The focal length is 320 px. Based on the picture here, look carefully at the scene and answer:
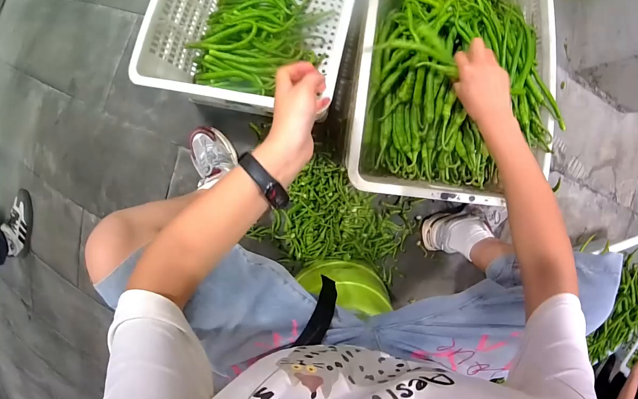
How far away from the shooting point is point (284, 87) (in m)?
0.345

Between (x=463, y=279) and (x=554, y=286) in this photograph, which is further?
(x=463, y=279)

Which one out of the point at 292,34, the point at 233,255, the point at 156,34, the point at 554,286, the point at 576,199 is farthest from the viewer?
the point at 576,199

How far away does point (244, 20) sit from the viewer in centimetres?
63.4

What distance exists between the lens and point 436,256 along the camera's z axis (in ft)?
2.704

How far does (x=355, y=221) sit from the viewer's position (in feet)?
2.568

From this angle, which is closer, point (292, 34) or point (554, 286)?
point (554, 286)

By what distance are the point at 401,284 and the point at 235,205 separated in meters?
0.643

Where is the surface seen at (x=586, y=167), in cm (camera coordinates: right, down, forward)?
(84.3, -8.0, 76.2)

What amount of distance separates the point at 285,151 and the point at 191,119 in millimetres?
576

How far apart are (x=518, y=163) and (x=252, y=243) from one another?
0.656m

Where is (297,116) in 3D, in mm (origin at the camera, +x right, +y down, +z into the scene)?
(-23, -83, 319)

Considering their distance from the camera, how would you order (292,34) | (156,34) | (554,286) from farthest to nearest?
(292,34)
(156,34)
(554,286)

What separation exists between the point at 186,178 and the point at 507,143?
74.1 cm

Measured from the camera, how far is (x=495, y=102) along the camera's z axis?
0.353 metres

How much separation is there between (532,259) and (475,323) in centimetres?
19.1

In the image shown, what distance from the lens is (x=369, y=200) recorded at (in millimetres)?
780

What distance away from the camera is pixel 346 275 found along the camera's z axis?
71.2 cm

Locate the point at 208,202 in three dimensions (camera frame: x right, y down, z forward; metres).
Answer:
(-0.108, 0.005, 0.303)

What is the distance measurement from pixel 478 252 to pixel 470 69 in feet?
1.382

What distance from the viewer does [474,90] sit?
0.368 meters

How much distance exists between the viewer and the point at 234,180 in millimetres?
314

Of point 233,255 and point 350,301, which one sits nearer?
point 233,255
